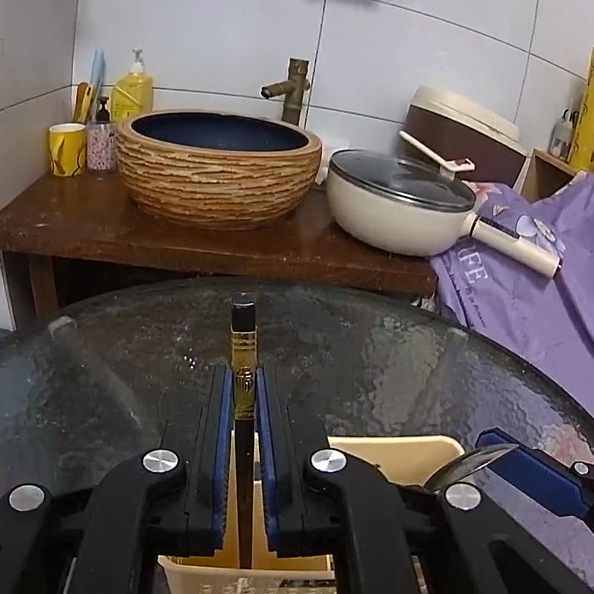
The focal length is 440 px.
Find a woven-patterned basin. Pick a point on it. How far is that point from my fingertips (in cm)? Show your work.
Where the fingertips would meet: pixel (245, 378), depth ≈ 13.1 cm
Woven-patterned basin: pixel (217, 170), depth ≈ 64.0 cm
Ahead = object depth - fingertip depth = 64.0 - 13.1 = 50.9 cm
Right of the fingertips ≈ -4.3 cm
Down from the fingertips ≈ -17.6 cm
Straight-line distance = sqrt(ahead^2 + right^2 + down^2) = sqrt(50.9^2 + (-4.3)^2 + (-17.6)^2) = 54.0 cm
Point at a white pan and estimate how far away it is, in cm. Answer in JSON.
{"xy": [398, 206], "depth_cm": 65.4}
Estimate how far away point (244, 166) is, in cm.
64.3
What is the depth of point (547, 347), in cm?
61.3
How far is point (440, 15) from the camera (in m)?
0.880
